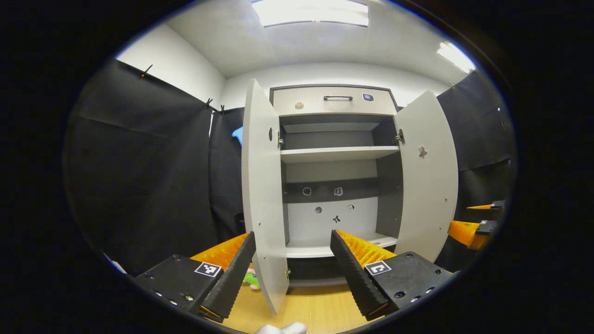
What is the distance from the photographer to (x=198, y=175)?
2.688 ft

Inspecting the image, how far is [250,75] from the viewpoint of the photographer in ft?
5.057

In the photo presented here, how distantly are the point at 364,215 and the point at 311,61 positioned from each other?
6.820 feet

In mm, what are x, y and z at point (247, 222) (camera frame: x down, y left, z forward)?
(103, 79, 224)

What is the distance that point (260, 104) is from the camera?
0.302 m

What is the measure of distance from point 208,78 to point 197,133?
3.726 ft

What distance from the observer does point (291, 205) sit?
665 millimetres

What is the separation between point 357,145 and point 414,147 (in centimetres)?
33.4

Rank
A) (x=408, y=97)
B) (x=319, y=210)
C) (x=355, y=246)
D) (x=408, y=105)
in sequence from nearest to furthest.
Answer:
(x=355, y=246)
(x=408, y=105)
(x=319, y=210)
(x=408, y=97)

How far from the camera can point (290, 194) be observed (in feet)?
2.202

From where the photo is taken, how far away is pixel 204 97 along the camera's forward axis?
1266 mm

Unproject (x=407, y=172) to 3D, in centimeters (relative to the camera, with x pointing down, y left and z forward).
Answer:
(1.4, -34.6, 36.4)

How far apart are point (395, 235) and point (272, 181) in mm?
500

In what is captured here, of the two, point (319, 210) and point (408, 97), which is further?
point (408, 97)

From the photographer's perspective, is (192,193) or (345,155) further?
(192,193)

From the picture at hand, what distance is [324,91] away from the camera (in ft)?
1.391

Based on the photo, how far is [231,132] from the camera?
0.898 meters
